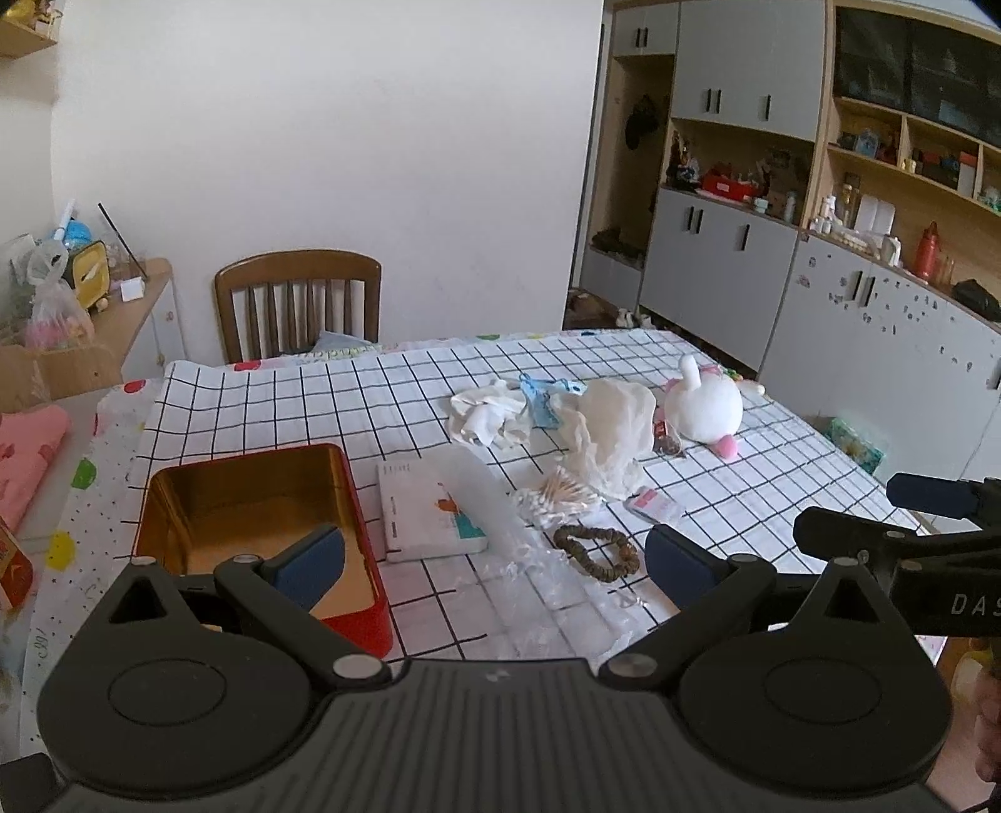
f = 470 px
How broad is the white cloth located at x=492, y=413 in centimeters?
about 9.2 cm
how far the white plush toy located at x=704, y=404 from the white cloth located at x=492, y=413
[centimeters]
about 25.3 cm
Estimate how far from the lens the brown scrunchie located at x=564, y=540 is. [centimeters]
about 39.3 cm
